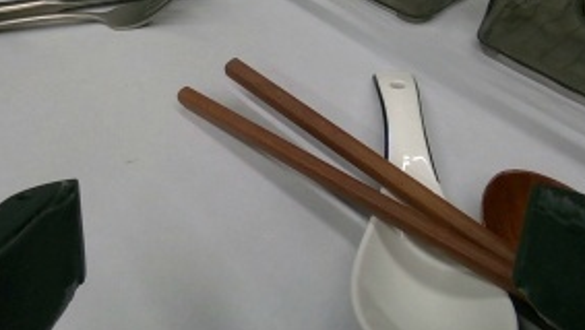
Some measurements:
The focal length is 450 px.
The spot at pixel (54, 265) sits 0.071 m from the camera.
The depth of the spot at pixel (213, 13) is 0.243 m.
Of the spot at pixel (15, 258) and the spot at pixel (199, 283), the lower depth value goes to the spot at pixel (15, 258).
